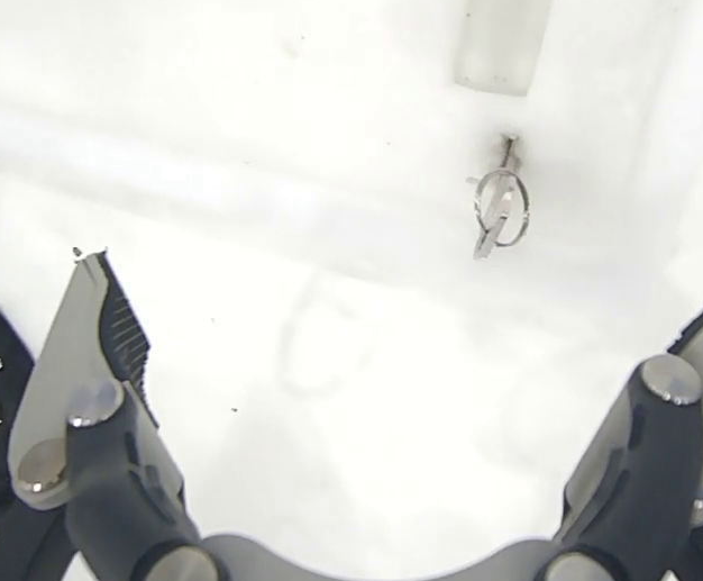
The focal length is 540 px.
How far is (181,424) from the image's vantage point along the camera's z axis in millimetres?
292

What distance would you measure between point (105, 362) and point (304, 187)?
3.50 inches

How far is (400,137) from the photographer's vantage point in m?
0.158

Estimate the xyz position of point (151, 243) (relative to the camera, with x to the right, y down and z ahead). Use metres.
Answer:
(-0.092, -0.022, 0.250)

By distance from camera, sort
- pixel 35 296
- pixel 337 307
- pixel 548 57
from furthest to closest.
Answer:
pixel 35 296, pixel 337 307, pixel 548 57

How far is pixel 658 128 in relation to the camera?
0.431 feet

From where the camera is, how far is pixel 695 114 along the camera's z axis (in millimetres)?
126

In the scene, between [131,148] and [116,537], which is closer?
[116,537]

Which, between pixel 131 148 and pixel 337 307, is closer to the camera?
pixel 131 148

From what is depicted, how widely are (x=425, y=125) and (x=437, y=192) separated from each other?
0.021 m

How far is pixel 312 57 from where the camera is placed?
15.7 centimetres

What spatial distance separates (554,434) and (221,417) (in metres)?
0.158

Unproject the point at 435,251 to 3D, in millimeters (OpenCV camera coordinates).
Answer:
(31, -15, 204)

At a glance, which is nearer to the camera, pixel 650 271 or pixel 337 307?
pixel 650 271

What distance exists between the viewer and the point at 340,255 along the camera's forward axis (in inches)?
8.64

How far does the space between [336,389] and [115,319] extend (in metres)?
0.148

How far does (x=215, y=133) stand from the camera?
6.90 inches

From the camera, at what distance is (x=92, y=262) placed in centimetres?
11.6

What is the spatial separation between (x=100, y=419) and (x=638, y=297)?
0.172m

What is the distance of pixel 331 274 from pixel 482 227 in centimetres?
8.1

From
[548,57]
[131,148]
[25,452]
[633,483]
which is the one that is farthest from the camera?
[131,148]

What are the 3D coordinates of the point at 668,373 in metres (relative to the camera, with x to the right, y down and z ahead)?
(0.048, 0.013, 0.079)

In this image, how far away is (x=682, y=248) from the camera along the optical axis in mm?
172
